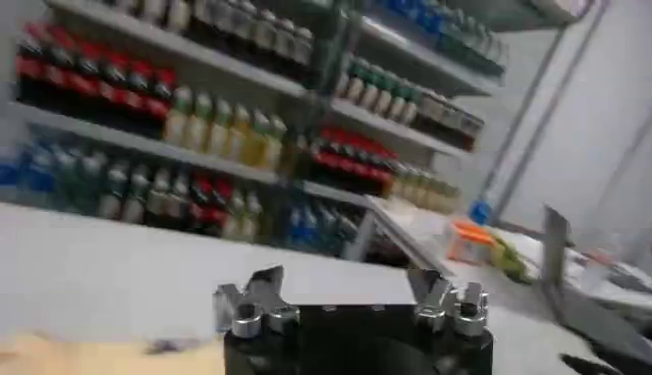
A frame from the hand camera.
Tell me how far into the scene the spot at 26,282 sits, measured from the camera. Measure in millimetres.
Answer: 349
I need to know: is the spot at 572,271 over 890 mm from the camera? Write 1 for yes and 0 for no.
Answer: 1
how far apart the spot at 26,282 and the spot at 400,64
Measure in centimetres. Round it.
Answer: 169
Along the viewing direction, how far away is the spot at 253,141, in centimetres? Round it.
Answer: 131
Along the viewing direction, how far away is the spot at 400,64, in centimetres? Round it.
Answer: 170
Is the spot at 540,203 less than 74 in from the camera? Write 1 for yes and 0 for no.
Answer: 0
